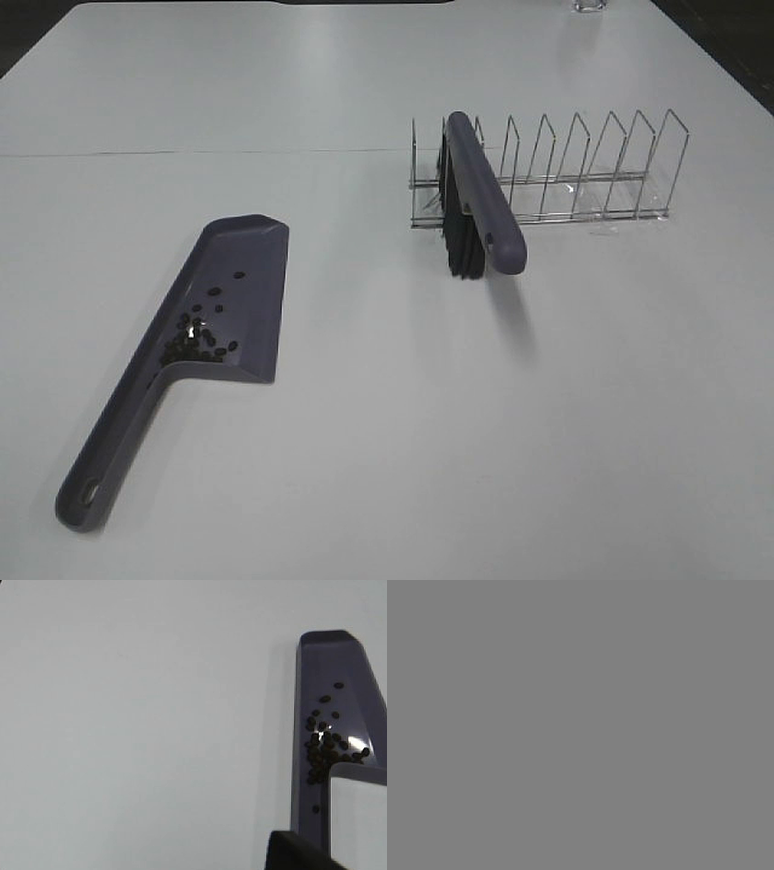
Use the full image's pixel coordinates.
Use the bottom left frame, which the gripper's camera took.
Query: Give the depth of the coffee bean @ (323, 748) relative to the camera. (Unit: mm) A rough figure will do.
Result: It's about 453 millimetres away.
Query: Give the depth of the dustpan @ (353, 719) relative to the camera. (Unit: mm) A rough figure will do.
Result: It's about 477 millimetres away.
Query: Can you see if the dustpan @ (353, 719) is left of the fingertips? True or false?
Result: false
